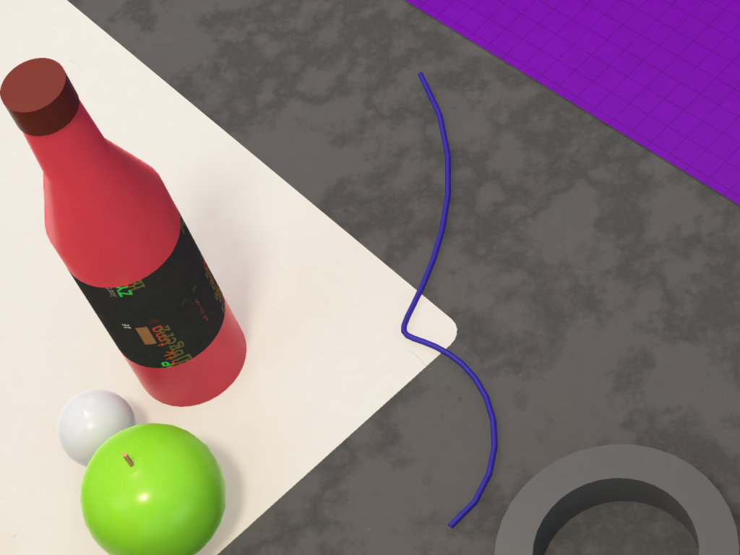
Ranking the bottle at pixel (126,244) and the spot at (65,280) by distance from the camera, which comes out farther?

The spot at (65,280)

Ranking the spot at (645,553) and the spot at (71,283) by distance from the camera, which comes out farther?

The spot at (71,283)

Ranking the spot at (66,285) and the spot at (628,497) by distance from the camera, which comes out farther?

The spot at (66,285)

